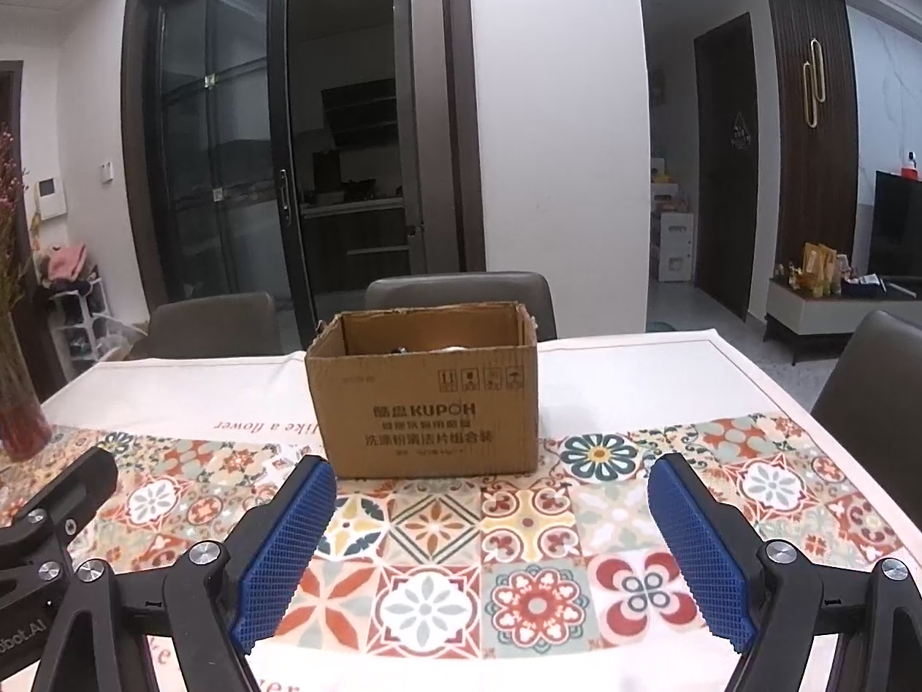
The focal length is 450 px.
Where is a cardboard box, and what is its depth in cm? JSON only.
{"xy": [424, 398], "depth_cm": 43.5}
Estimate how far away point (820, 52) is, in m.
1.668
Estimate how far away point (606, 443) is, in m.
0.517
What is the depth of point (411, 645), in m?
0.282
